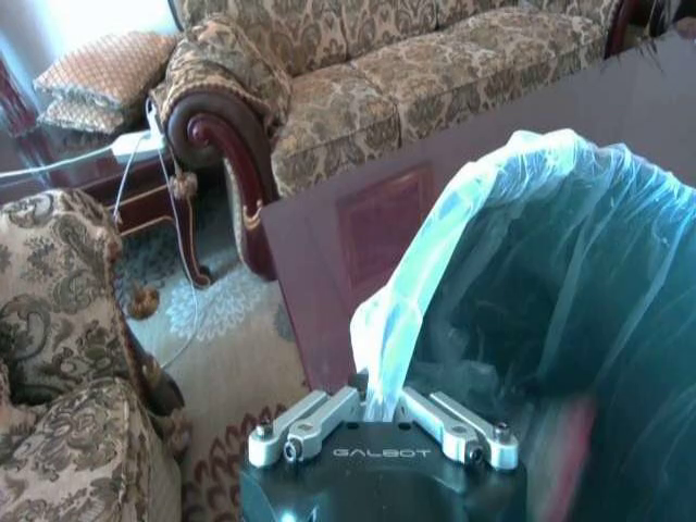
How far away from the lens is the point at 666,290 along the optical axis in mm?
221

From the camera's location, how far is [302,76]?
172.0 cm

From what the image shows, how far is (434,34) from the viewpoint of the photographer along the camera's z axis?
1.873m

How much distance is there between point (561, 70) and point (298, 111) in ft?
3.887

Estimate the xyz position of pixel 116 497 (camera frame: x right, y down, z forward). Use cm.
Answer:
(-41.2, 30.4, 60.6)

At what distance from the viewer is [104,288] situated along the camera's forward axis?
0.777 m

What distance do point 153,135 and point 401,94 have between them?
95.3 centimetres

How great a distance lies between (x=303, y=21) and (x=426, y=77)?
2.149 feet

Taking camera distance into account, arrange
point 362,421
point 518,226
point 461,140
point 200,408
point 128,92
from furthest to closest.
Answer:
1. point 128,92
2. point 200,408
3. point 461,140
4. point 518,226
5. point 362,421

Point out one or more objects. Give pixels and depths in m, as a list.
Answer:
- white bag liner [511,216]: 0.219 m

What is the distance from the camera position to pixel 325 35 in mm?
1747

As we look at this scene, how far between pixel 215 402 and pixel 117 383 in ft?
1.630

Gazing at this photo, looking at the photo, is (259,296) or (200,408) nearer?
(200,408)

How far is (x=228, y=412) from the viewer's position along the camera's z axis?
1199 millimetres

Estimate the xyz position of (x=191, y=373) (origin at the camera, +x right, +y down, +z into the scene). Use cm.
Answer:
(-60.3, 30.4, 130.7)

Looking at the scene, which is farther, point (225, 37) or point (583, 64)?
point (583, 64)

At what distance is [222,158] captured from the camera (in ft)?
4.275

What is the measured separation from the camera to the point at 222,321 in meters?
1.433
